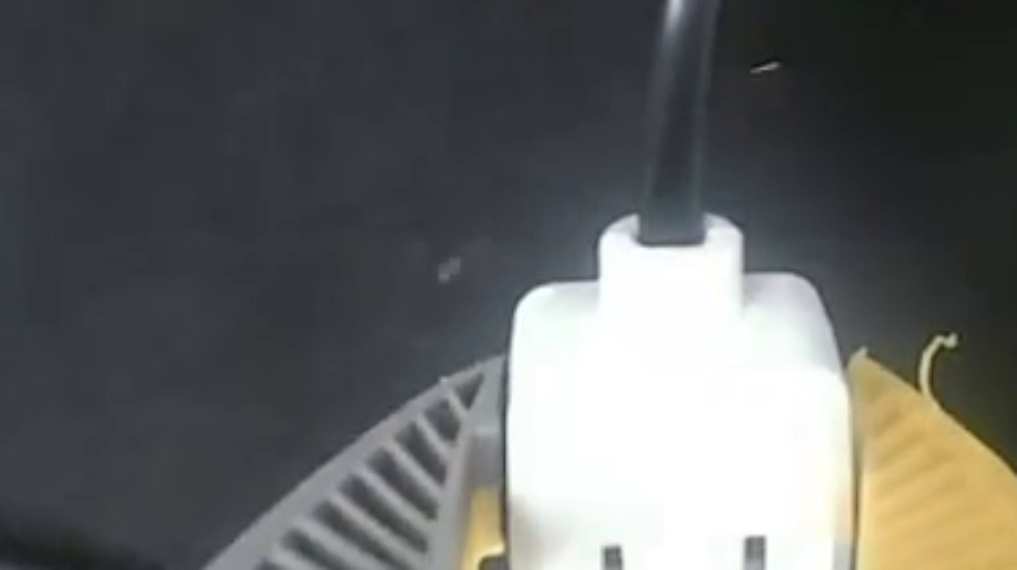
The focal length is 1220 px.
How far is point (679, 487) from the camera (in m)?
0.114
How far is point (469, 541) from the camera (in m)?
0.106
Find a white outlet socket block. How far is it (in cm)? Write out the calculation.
Location: (682, 401)
Edge pixels: (510, 512), (851, 502)
Span in pixels = √((851 − 510)² + (512 − 502)²) = 341 px
Actual span ≈ 3.2 cm
Depth = focal length × actual span / span in pixels = 1220 × 3.2 / 341 = 11.4 cm
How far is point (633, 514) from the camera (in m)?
0.114
